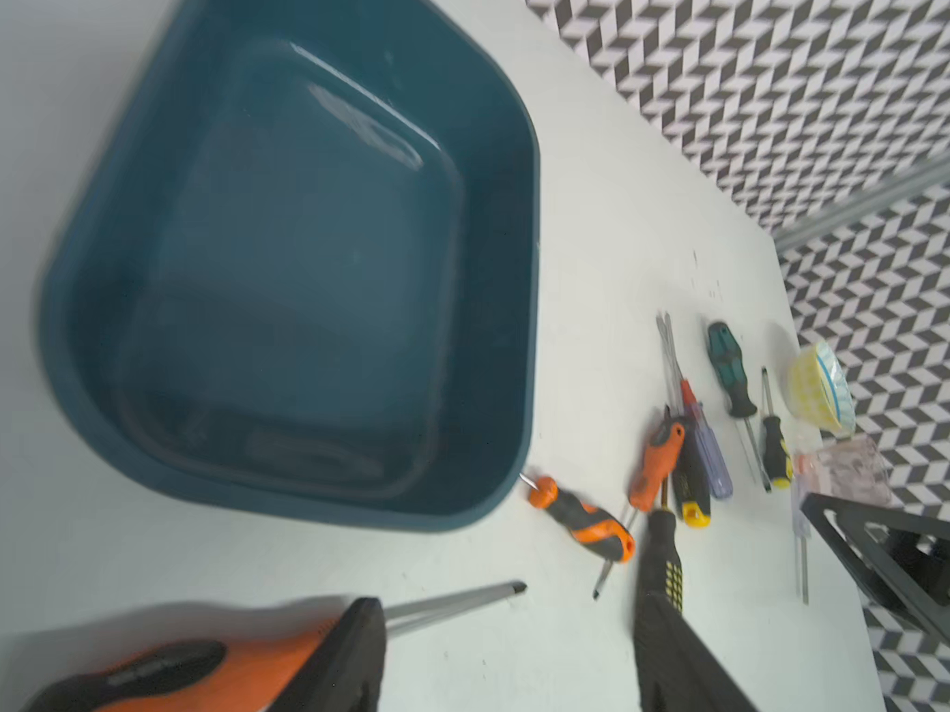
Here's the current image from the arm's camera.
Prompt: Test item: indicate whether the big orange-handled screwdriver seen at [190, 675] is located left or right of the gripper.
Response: Left

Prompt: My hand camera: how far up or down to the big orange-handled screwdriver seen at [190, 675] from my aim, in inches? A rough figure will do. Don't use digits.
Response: Three inches down

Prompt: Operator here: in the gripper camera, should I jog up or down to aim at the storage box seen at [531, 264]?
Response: Up

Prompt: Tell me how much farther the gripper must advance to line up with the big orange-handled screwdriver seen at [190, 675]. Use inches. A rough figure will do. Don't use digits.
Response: One inch

